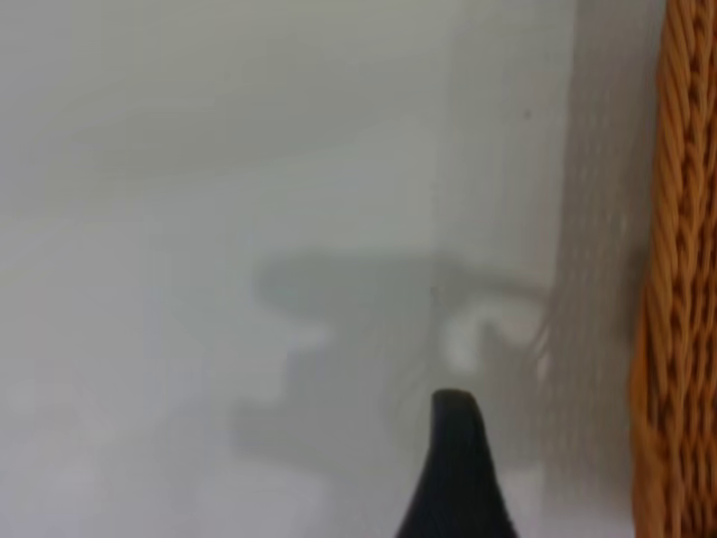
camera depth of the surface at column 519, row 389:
12.8 inches
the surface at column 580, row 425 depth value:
12.7 inches
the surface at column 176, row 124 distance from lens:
13.5 inches
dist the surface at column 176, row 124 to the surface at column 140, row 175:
1.2 inches
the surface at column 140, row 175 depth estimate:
13.4 inches
